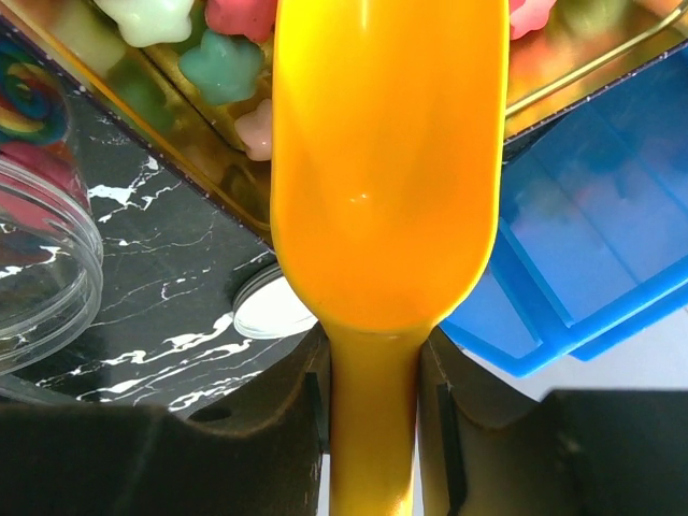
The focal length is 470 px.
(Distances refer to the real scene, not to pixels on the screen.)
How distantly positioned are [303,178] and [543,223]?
17.9 cm

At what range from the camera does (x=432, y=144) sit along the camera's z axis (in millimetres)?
125

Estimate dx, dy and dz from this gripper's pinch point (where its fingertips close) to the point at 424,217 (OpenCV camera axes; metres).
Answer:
(0.011, -0.031, -0.023)

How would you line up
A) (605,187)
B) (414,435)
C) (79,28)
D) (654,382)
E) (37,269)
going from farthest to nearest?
(654,382) → (605,187) → (37,269) → (414,435) → (79,28)

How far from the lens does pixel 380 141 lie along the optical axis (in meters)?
0.129

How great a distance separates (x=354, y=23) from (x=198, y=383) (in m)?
0.318

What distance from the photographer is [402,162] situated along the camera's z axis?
0.128m

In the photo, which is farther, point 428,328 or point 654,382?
point 654,382

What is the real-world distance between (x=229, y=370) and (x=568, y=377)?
1.692ft

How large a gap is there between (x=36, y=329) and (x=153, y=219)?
7.1 cm

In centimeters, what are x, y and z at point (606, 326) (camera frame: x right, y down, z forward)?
(13.0, 3.4, 22.0)

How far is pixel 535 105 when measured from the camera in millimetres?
158

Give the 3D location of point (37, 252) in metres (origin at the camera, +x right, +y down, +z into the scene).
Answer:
(-0.121, -0.002, 0.194)

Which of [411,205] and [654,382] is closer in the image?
[411,205]

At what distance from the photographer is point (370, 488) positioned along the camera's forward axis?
11.9 centimetres

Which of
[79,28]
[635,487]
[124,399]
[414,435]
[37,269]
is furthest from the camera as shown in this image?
[124,399]

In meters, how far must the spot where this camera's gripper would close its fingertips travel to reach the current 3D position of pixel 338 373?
0.034

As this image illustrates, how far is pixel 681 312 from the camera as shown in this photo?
691 millimetres

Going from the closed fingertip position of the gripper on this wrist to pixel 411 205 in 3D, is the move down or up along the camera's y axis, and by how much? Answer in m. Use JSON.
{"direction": "up", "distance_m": 0.035}

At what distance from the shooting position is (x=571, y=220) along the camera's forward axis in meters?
0.244

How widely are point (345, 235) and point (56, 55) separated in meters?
0.072

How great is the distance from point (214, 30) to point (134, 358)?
0.228m

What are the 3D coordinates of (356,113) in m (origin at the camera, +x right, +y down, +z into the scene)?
(0.004, -0.039, 0.127)

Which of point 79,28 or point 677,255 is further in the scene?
point 677,255

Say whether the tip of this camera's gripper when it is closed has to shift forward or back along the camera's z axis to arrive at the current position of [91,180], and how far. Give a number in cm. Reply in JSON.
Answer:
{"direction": "forward", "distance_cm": 2.7}

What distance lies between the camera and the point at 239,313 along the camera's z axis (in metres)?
0.281

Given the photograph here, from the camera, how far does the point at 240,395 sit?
0.278 ft
